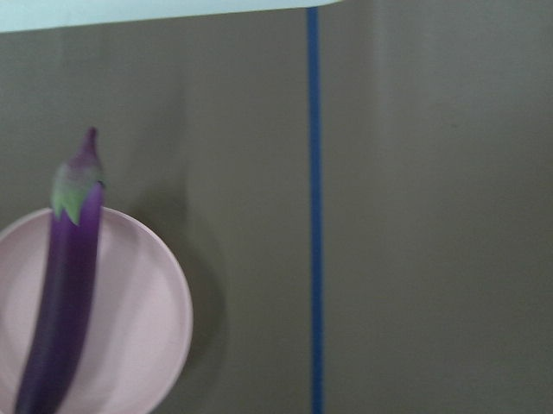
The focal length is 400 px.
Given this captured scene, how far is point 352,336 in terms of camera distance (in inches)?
13.64

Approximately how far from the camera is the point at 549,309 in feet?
1.108

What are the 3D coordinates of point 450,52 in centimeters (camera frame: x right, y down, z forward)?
(15.1, -13.6, 34.8)

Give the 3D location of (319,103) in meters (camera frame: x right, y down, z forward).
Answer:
(0.038, -0.093, 0.354)

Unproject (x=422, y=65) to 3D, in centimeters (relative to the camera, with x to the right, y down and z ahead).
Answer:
(12.7, -12.5, 34.9)

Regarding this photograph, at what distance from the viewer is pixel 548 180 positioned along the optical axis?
13.41 inches

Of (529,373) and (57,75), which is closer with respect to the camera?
(529,373)

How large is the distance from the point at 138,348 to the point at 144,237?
3.92 inches

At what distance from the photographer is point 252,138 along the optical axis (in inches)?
14.05

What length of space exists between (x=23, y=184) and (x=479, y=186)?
408mm

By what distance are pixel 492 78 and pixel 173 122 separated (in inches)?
11.09

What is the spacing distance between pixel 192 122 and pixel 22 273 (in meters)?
0.204

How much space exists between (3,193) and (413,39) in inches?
15.59

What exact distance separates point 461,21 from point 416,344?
0.283 meters

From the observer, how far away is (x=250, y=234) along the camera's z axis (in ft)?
1.163

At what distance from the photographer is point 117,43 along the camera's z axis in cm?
36.7

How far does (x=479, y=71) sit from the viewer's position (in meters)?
0.346

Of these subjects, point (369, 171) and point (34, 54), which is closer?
point (369, 171)

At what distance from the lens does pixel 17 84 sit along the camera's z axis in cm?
37.2

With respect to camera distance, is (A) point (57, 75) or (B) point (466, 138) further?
(A) point (57, 75)

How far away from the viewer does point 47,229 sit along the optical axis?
0.349 meters
